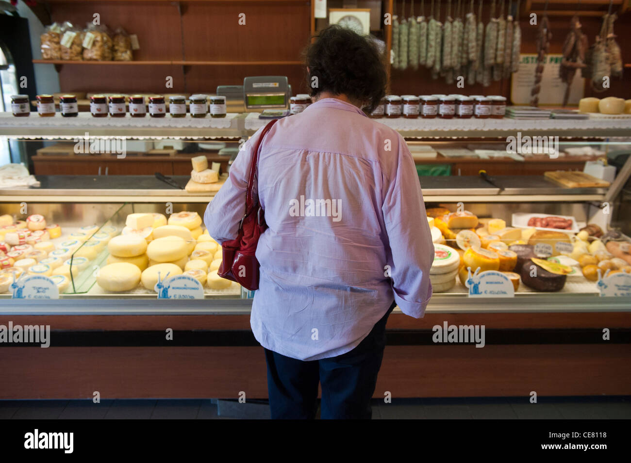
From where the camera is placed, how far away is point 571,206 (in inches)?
115

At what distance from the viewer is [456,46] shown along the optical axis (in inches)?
203

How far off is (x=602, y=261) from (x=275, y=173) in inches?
77.0

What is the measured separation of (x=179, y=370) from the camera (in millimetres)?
2586

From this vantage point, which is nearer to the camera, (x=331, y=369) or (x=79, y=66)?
(x=331, y=369)

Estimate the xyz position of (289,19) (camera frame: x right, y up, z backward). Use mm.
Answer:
(-307, 2470, -5805)

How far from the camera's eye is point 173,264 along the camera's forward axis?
2.57 metres

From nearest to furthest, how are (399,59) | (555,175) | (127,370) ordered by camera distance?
(127,370) → (555,175) → (399,59)

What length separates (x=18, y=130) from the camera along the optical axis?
2.31 meters

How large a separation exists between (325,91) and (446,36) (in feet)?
13.5

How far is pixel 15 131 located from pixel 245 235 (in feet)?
4.41

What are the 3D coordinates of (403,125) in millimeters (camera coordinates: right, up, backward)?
(414, 500, -2363)

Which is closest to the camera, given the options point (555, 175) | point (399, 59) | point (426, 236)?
point (426, 236)

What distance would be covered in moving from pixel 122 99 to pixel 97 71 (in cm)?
413

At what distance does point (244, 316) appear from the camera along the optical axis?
2455 mm

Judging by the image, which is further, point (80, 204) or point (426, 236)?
point (80, 204)

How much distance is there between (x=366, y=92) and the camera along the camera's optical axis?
1.61 meters

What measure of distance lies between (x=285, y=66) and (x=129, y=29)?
1855 millimetres

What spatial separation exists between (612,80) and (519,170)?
3.79 m

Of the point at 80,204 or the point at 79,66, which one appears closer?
the point at 80,204

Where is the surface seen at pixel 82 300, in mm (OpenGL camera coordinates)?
(-1133, -336, -2434)

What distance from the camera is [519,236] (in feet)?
9.24

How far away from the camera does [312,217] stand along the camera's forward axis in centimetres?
156
